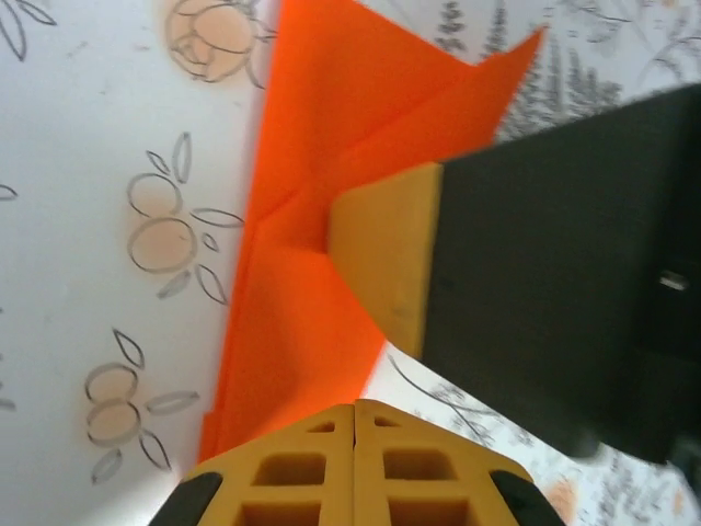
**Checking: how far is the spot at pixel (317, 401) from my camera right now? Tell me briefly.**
The camera sees the spot at pixel (317, 401) at a depth of 11.2 cm.

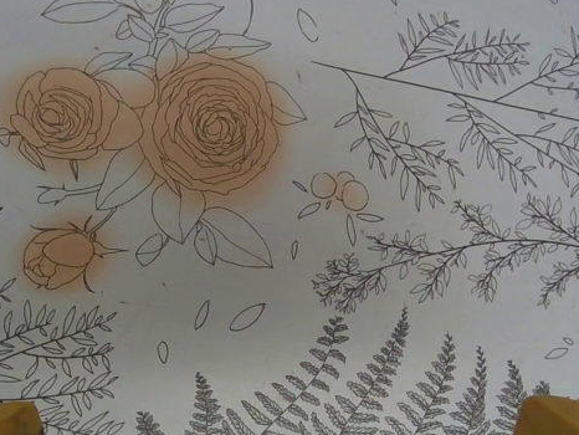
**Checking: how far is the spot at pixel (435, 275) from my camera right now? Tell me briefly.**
The camera sees the spot at pixel (435, 275) at a depth of 16.2 cm.

